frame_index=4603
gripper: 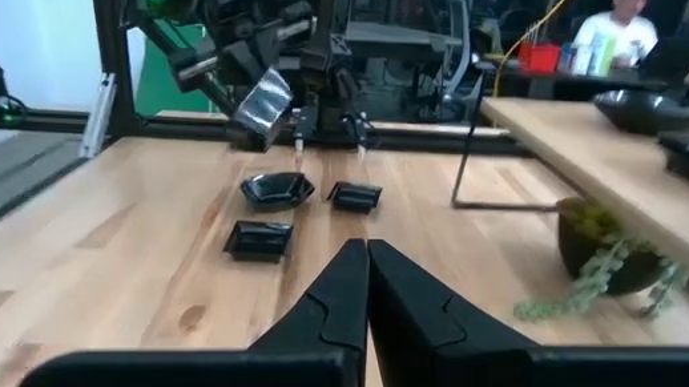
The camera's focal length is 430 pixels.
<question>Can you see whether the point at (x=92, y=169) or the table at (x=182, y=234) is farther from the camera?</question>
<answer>the point at (x=92, y=169)</answer>
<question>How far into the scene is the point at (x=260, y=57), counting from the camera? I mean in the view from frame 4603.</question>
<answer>482 millimeters</answer>
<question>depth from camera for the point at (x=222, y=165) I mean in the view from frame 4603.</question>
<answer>634 millimeters</answer>
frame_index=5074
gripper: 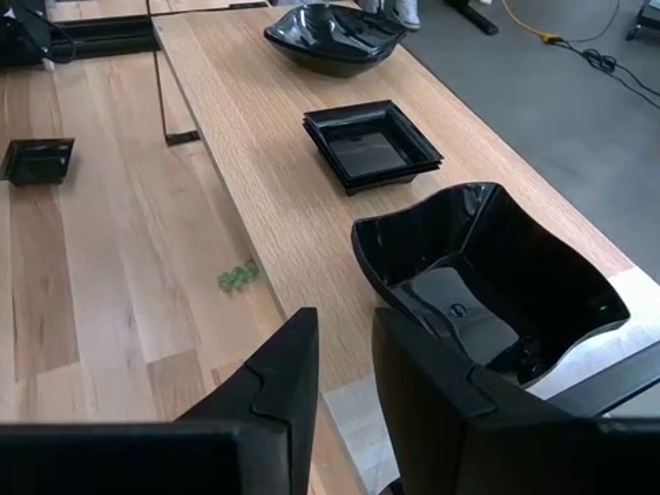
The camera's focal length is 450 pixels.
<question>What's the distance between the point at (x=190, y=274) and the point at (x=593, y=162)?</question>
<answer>2212 millimeters</answer>
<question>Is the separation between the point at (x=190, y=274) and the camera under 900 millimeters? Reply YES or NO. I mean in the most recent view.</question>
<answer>YES</answer>
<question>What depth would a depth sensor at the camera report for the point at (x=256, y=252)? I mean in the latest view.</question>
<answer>223 millimeters</answer>
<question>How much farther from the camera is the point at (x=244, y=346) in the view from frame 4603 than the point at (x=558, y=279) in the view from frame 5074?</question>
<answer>119 millimeters</answer>
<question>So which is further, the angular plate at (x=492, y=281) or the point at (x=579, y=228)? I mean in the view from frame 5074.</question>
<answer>the point at (x=579, y=228)</answer>
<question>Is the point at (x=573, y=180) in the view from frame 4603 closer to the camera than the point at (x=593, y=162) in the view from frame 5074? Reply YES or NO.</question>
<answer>YES</answer>
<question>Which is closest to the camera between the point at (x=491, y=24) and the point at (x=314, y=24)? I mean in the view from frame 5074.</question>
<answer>the point at (x=314, y=24)</answer>
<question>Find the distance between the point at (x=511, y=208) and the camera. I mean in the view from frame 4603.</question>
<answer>569 millimeters</answer>
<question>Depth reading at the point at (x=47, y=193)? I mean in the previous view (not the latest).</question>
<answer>512 millimeters</answer>
